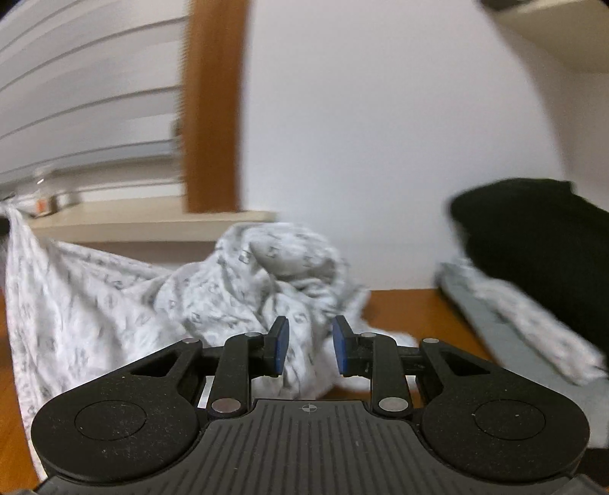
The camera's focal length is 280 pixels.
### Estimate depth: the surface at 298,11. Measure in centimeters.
25.0cm

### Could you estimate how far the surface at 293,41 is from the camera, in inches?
10.5in

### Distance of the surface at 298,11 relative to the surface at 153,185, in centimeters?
34.2cm

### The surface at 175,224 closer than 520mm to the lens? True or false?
true

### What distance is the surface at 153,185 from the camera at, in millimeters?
408mm

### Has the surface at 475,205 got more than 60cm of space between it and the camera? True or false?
false

